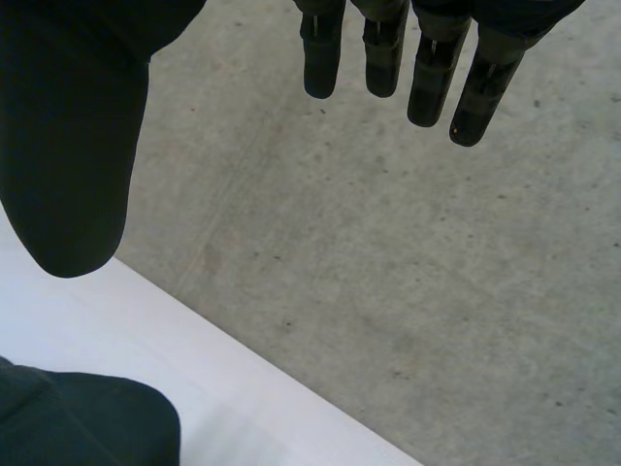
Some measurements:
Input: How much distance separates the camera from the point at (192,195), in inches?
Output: The camera is 27.5 inches from the point at (192,195).
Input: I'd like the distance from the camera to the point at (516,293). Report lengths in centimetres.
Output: About 59.9 centimetres from the camera.
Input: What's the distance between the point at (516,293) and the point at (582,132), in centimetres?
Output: Close to 26.2 centimetres.
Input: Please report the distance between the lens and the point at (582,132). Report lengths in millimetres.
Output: The camera is 569 millimetres from the point at (582,132).
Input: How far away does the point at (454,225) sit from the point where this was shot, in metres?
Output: 0.615 metres from the camera.
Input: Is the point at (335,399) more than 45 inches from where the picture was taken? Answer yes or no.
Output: No.
